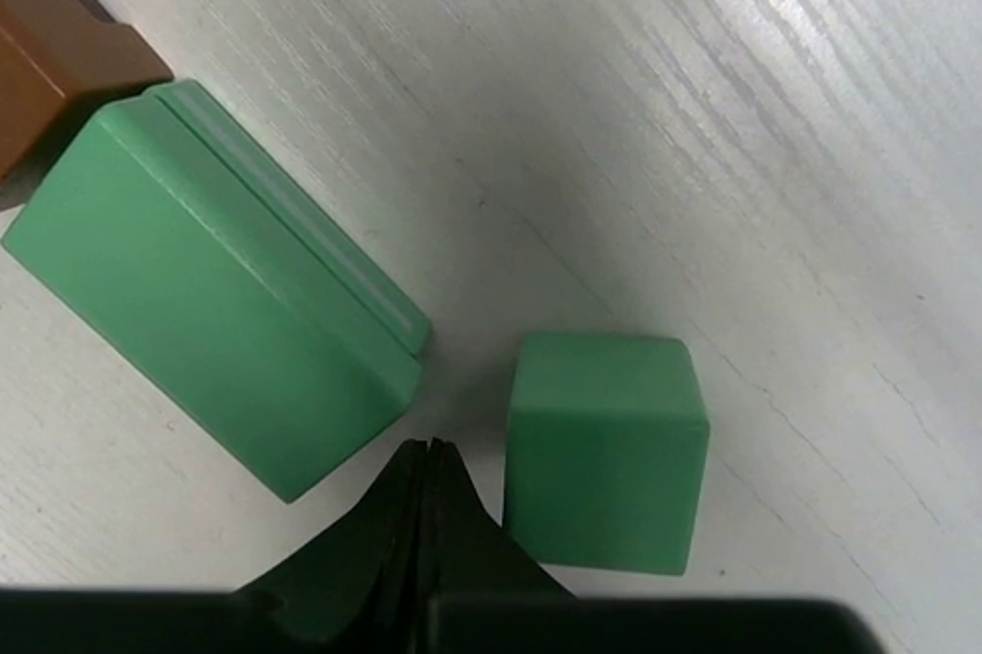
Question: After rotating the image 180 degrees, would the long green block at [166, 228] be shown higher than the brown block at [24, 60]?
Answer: Yes.

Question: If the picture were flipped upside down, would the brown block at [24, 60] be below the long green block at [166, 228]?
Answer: Yes.

